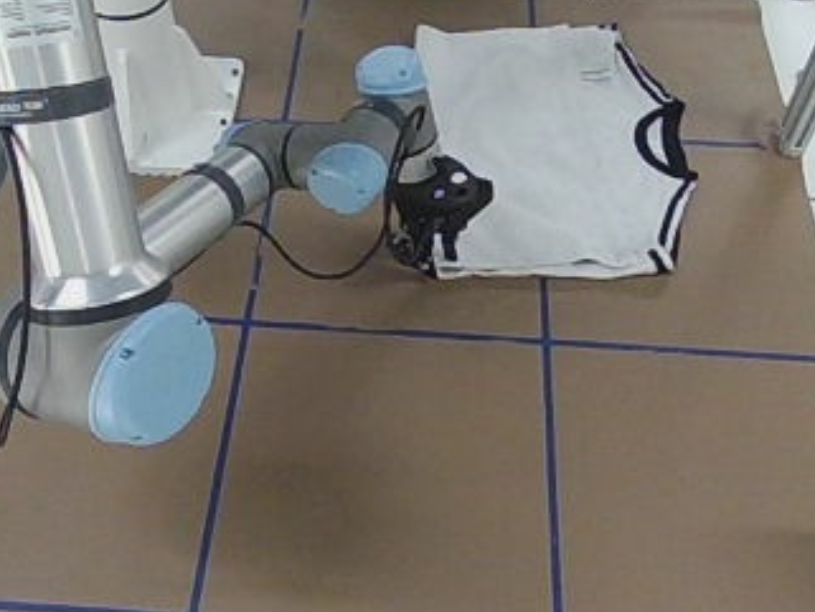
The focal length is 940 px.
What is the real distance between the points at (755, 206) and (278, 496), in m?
0.828
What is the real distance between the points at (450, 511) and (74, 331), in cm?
54.1
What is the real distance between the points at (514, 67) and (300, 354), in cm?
65.2
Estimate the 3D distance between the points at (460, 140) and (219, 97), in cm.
38.1
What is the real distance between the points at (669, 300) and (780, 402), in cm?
19.8
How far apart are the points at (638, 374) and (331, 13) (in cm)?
86.6
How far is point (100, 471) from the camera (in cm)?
112.6
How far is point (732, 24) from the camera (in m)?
1.629
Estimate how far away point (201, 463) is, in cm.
113.1
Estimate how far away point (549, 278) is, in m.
1.297
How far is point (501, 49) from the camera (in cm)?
156.1
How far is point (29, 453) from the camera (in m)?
1.143
